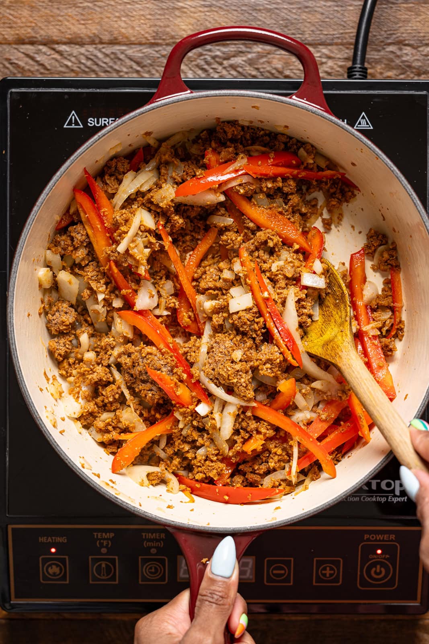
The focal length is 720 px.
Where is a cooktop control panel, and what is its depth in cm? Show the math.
Position in the image: (260, 566)
Opposite edges: (12, 563), (421, 566)
Size in pixels = √((421 − 12)² + (566 − 563)²) = 409 px
True size ≈ 28.2 cm
Depth = focal length × true size ÷ size in pixels = 720 × 28.2 ÷ 409 = 49.6 cm
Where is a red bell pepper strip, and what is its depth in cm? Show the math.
Position in the image: (365, 320)
Opposite edges: (351, 256), (390, 399)
Size in pixels = √((390 − 351)² + (399 − 256)²) = 148 px
True size ≈ 9.5 cm
Depth = focal length × true size ÷ size in pixels = 720 × 9.5 ÷ 148 = 46.2 cm
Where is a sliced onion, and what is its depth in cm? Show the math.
Position in the image: (221, 391)
Opposite edges: (199, 378), (253, 406)
Size in pixels = √((253 − 199)² + (406 − 378)²) = 61 px
True size ≈ 3.8 cm
Depth = focal length × true size ÷ size in pixels = 720 × 3.8 ÷ 61 = 44.9 cm
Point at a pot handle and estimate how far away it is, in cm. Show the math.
Position in the image: (243, 34)
Opposite edges: (167, 58), (318, 68)
Size in pixels = √((318 − 167)² + (68 − 58)²) = 151 px
True size ≈ 8.8 cm
Depth = focal length × true size ÷ size in pixels = 720 × 8.8 ÷ 151 = 42.0 cm
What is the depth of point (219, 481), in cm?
46.0
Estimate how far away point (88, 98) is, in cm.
47.8
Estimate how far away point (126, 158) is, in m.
0.463
